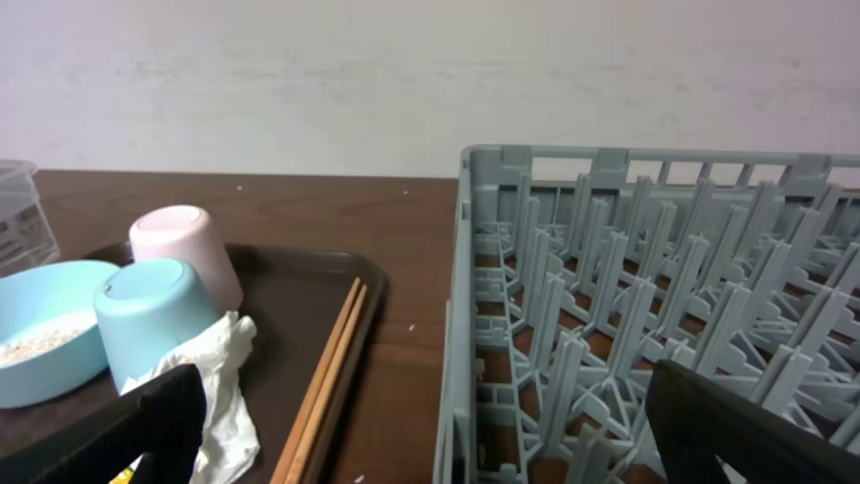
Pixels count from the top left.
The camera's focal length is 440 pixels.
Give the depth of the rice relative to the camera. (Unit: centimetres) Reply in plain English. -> Around 32.7 centimeters.
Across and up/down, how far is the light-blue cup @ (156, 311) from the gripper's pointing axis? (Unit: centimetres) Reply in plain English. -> Shift 15.3 centimeters left and 6.7 centimeters down.
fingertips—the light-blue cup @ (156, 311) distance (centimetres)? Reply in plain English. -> Distance is 21.3 centimeters.
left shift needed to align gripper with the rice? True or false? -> true
